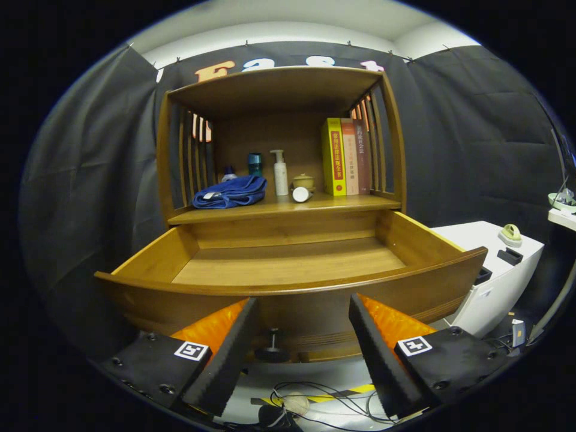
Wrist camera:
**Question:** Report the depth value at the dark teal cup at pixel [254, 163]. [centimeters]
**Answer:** I'd estimate 70 centimeters.

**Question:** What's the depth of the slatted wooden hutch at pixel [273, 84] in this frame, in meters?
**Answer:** Roughly 0.43 meters from the viewpoint.

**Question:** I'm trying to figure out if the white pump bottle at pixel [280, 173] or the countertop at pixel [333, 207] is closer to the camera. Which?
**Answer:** The countertop is nearer the lens.

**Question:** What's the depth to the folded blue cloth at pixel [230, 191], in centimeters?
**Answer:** Looks like 52 centimeters.

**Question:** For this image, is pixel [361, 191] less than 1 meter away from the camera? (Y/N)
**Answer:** Y

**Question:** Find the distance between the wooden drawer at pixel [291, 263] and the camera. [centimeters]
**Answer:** It's 42 centimeters away.

